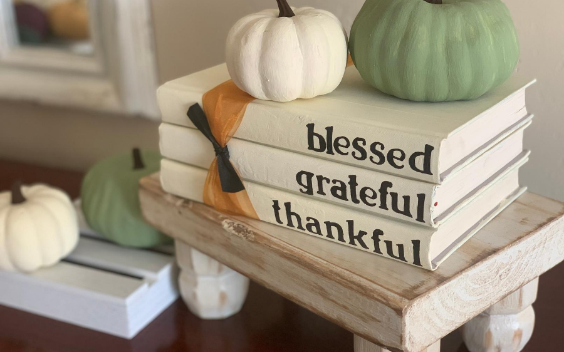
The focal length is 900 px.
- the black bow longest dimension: 78mm
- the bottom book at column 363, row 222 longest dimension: 244mm
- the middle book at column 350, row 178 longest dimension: 260mm
